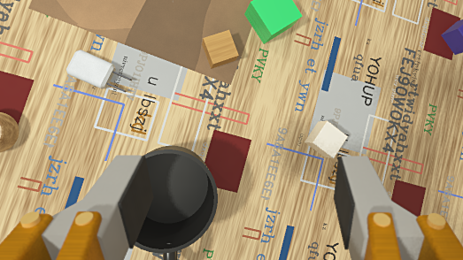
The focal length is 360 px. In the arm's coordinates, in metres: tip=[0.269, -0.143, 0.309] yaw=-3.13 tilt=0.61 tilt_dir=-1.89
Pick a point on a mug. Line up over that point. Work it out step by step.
Mug: at (177, 202)
Where the gripper would land if lowered vertically: (206, 148)
Gap right in the image ≈ -0.028 m
Gap up in the image ≈ -0.053 m
Image right, in the arm's axes = (cos(yaw), sin(yaw)) = (cos(-3.13), sin(-3.13)) = (-1.000, -0.012)
Image up, in the arm's axes = (-sin(yaw), cos(yaw)) = (0.012, -1.000)
Move = gap right × image right + gap up × image up = -0.028 × (-1.000, -0.012) + (-0.053) × (0.012, -1.000) = (0.027, 0.053) m
New position = tip + move = (0.269, -0.143) + (0.027, 0.053) = (0.296, -0.090) m
Length of the move = √(0.027² + 0.053²) = 0.059 m
Lined up already (within 0.02 m)? 0.059 ≥ 0.02, so no
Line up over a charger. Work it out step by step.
Charger: at (92, 70)
Where the gripper would land if lowered vertically: (206, 148)
Gap right in the image ≈ -0.108 m
Gap up in the image ≈ 0.074 m
Image right, in the arm's axes = (cos(yaw), sin(yaw)) = (cos(-3.13), sin(-3.13)) = (-1.000, -0.012)
Image up, in the arm's axes = (-sin(yaw), cos(yaw)) = (0.012, -1.000)
Move = gap right × image right + gap up × image up = -0.108 × (-1.000, -0.012) + 0.074 × (0.012, -1.000) = (0.109, -0.073) m
New position = tip + move = (0.269, -0.143) + (0.109, -0.073) = (0.378, -0.216) m
Length of the move = √(0.109² + (-0.073)²) = 0.131 m
Lined up already (within 0.02 m)? 0.131 ≥ 0.02, so no
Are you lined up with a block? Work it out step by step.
Block: at (219, 49)
Where the gripper would land if lowered vertically: (206, 148)
Gap right in the image ≈ 0.010 m
Gap up in the image ≈ 0.100 m
Image right, in the arm's axes = (cos(yaw), sin(yaw)) = (cos(-3.13), sin(-3.13)) = (-1.000, -0.012)
Image up, in the arm's axes = (-sin(yaw), cos(yaw)) = (0.012, -1.000)
Move = gap right × image right + gap up × image up = 0.010 × (-1.000, -0.012) + 0.100 × (0.012, -1.000) = (-0.009, -0.100) m
New position = tip + move = (0.269, -0.143) + (-0.009, -0.100) = (0.260, -0.243) m
Length of the move = √((-0.009)² + (-0.100)²) = 0.100 m
Lined up (within 0.02 m)? 0.100 ≥ 0.02, so no
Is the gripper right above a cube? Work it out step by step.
Cube: at (326, 139)
Where the gripper would land if lowered vertically: (206, 148)
Gap right in the image ≈ 0.121 m
Gap up in the image ≈ 0.011 m
Image right, in the arm's axes = (cos(yaw), sin(yaw)) = (cos(-3.13), sin(-3.13)) = (-1.000, -0.012)
Image up, in the arm's axes = (-sin(yaw), cos(yaw)) = (0.012, -1.000)
Move = gap right × image right + gap up × image up = 0.121 × (-1.000, -0.012) + 0.011 × (0.012, -1.000) = (-0.121, -0.012) m
New position = tip + move = (0.269, -0.143) + (-0.121, -0.012) = (0.148, -0.155) m
Length of the move = √((-0.121)² + (-0.012)²) = 0.122 m
Lined up (within 0.02 m)? 0.122 ≥ 0.02, so no
